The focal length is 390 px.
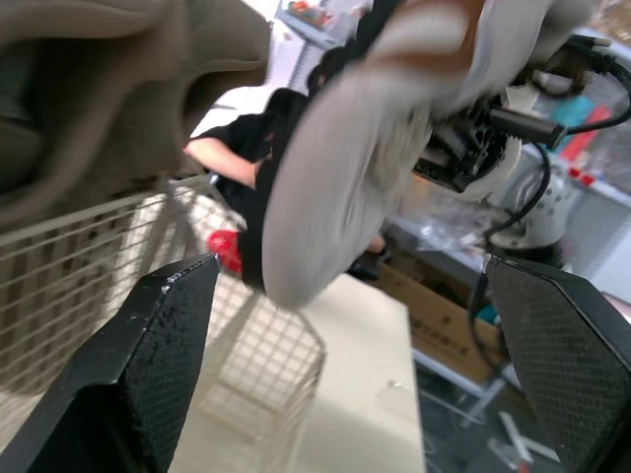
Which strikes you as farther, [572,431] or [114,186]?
[114,186]

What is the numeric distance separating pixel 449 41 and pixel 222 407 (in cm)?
32.7

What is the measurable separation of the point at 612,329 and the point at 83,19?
128 millimetres

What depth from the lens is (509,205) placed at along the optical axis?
0.301m

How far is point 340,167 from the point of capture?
11.3 cm

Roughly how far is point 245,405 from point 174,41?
31.7cm

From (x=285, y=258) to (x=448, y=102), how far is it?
71 mm

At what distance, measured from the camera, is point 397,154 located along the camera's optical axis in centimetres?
12.6

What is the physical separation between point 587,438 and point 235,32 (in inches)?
7.53

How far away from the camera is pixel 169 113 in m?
0.173

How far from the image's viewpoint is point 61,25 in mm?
91

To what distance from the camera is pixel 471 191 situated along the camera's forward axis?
0.796ft

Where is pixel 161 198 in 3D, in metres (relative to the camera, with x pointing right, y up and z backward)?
(-0.084, 0.019, -0.207)

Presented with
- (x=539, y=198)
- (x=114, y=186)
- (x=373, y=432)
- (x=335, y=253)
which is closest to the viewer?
(x=335, y=253)

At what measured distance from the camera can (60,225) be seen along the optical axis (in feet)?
0.502

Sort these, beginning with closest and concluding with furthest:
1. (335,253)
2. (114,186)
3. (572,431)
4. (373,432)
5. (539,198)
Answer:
(572,431), (335,253), (114,186), (539,198), (373,432)

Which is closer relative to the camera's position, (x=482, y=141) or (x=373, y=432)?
(x=482, y=141)

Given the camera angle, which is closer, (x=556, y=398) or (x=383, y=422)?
(x=556, y=398)

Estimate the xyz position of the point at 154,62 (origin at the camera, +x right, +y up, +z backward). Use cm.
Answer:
(-5.1, 5.4, -12.0)

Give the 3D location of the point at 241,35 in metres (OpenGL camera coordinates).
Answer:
(-0.036, 0.093, -0.180)

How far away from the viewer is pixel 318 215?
0.117 metres

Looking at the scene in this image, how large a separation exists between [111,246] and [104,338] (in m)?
0.155

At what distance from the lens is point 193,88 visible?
183mm
